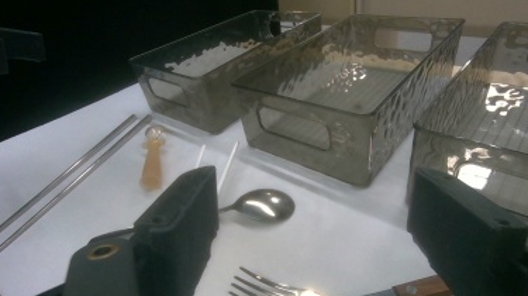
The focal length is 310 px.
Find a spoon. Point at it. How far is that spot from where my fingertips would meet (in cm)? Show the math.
Where the fingertips would meet: pixel (309, 183), depth ≈ 11.2 cm
Spoon: pixel (266, 205), depth ≈ 26.8 cm
Forward = object depth - fingertip depth = 26.8 - 11.2 = 15.6 cm
Right of the fingertips ≈ -2.5 cm
Down from the fingertips ≈ 2.8 cm
Total distance = sqrt(forward^2 + right^2 + down^2) = sqrt(15.6^2 + (-2.5)^2 + 2.8^2) = 16.0 cm
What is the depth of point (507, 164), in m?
0.180
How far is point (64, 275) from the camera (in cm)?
24.3
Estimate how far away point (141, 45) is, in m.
0.677
